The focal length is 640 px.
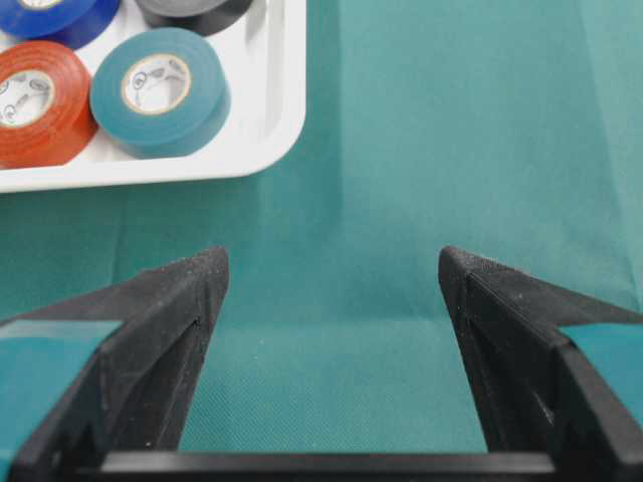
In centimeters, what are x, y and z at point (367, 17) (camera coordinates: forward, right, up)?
(35.7, 3.1, 12.3)

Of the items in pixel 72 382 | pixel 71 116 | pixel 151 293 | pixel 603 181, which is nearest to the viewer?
pixel 72 382

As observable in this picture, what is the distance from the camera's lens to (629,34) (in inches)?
12.99

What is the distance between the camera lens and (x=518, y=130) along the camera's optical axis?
31.8 cm

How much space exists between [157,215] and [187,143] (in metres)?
0.040

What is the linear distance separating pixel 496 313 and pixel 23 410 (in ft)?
0.275

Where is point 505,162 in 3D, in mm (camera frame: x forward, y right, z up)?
(312, 95, 37)

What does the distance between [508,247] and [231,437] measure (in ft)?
0.498

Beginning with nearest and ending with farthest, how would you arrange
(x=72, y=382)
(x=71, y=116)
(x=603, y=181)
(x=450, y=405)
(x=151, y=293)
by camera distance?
(x=72, y=382)
(x=151, y=293)
(x=450, y=405)
(x=603, y=181)
(x=71, y=116)

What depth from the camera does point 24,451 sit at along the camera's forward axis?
0.283 feet

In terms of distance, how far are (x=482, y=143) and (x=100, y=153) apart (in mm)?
200

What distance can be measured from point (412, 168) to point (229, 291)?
0.108 meters

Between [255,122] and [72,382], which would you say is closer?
[72,382]

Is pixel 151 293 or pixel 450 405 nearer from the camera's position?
pixel 151 293

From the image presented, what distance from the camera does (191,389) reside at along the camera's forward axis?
0.139 metres

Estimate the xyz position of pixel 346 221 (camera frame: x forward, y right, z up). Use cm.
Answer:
(31.1, 1.7, 0.8)

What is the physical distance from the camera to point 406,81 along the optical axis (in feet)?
1.108

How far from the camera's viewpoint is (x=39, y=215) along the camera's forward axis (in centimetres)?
33.7

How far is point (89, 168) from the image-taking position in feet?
0.965

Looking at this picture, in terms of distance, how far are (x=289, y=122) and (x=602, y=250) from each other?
15.3 centimetres

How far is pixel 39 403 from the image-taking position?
0.292 feet

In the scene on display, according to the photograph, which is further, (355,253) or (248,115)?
(248,115)

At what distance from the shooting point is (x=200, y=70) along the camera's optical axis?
333mm
